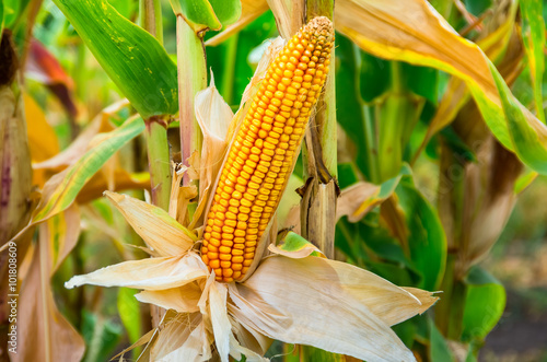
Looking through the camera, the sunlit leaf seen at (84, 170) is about 56 centimeters away.
